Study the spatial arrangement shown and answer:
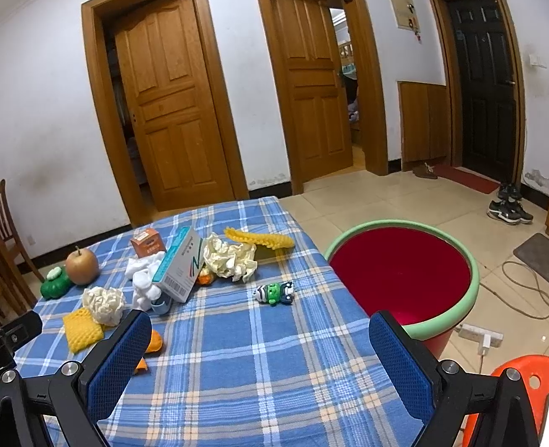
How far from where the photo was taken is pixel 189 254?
1.059ft

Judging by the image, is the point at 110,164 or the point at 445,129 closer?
the point at 110,164

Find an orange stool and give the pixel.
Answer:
(540, 411)

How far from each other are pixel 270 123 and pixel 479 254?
1631 mm

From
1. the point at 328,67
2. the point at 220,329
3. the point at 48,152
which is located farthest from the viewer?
the point at 328,67

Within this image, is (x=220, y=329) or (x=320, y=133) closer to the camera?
(x=220, y=329)

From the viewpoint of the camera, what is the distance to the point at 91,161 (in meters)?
1.56

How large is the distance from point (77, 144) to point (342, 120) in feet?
7.86

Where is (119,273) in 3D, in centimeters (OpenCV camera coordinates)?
(-27.8, 8.7, 40.2)

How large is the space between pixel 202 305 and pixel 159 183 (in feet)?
7.09

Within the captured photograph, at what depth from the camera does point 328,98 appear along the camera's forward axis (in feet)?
7.35

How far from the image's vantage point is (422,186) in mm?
1927

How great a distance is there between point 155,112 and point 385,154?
2.08 metres

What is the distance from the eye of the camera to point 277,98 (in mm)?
1782

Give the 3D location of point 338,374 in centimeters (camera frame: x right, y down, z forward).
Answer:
(5.8, 13.1, 19.4)

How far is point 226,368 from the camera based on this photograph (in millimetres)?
216

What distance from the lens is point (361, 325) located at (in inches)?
9.47

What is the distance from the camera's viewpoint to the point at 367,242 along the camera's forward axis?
440 millimetres
